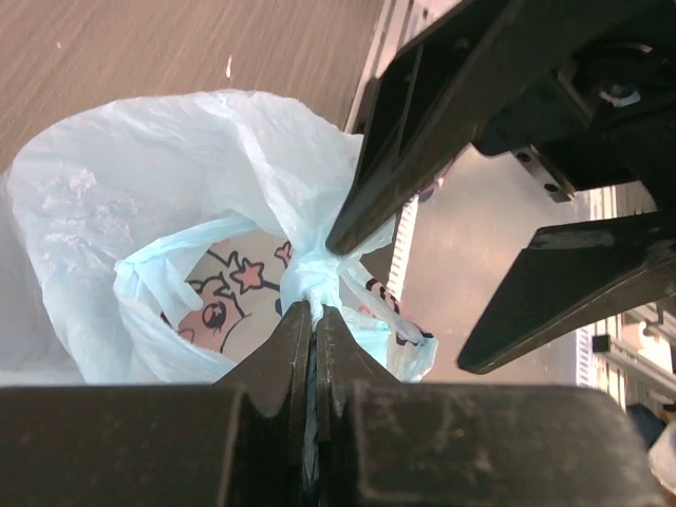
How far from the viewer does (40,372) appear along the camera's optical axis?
317 millimetres

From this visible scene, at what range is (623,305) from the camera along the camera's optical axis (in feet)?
0.528

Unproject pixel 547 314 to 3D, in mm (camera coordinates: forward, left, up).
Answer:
(168, -76, -22)

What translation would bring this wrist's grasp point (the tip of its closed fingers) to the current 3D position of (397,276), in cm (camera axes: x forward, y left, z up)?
(39.4, -7.9, -0.8)

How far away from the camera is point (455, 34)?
15.3 cm

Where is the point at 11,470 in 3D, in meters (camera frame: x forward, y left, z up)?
(0.029, 0.022, -0.014)

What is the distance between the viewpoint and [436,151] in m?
0.137

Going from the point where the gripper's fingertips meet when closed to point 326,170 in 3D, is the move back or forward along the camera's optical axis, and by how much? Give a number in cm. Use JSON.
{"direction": "forward", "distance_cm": 4.0}

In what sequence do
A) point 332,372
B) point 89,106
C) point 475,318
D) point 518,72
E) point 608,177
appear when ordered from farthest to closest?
1. point 475,318
2. point 89,106
3. point 608,177
4. point 518,72
5. point 332,372

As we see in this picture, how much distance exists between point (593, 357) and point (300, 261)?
28.07 inches

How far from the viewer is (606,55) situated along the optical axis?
0.145m

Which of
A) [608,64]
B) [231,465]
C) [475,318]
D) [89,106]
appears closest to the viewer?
[231,465]

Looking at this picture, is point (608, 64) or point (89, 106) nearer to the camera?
point (608, 64)

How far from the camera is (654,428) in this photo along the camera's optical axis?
802 millimetres

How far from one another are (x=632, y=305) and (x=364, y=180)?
0.102 m

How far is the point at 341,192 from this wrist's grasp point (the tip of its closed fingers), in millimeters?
55

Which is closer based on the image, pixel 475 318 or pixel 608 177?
pixel 608 177

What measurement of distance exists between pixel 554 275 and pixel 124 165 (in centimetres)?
19.8

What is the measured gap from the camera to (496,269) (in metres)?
0.654

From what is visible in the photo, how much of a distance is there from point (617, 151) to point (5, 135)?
42.1cm

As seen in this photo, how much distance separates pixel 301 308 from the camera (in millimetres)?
134

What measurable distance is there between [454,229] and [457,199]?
0.166 ft

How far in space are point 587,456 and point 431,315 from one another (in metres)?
0.540

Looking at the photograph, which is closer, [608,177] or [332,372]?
[332,372]

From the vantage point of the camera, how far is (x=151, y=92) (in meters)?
0.439

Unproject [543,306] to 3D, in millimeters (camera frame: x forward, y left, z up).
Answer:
(172, -76, -20)

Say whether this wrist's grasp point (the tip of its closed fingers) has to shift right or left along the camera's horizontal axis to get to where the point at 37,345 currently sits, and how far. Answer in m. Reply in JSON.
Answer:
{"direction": "left", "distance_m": 0.209}
